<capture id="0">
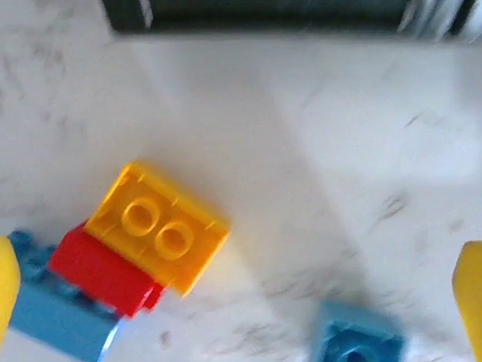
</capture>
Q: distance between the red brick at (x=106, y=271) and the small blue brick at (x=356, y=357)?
102 millimetres

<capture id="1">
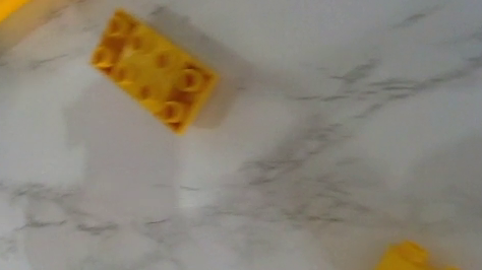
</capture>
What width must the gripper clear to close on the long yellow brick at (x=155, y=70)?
31 millimetres

